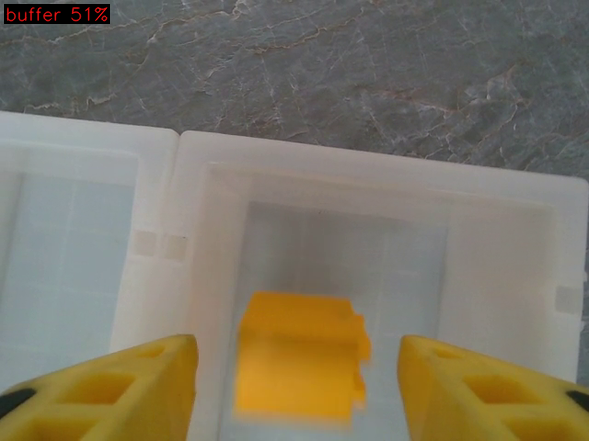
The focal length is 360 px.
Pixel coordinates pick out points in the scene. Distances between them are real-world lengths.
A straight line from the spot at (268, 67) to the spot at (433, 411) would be 0.17 m long.
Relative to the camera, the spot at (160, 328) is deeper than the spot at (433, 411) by 0.03 m.
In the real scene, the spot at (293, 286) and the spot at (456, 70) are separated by 0.14 m, point to point.
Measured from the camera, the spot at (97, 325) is 0.18 m away.
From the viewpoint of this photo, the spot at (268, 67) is 0.19 m away.
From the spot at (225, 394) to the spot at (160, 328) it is 0.09 m.
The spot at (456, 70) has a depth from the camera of 0.19 m.
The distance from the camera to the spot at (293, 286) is 0.18 m.
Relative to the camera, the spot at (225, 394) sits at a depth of 0.17 m.
